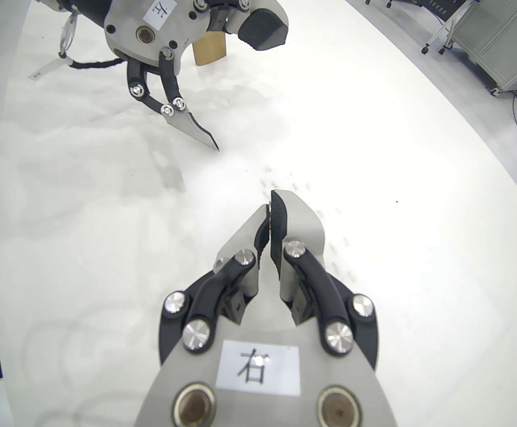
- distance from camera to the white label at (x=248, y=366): 0.05 m.
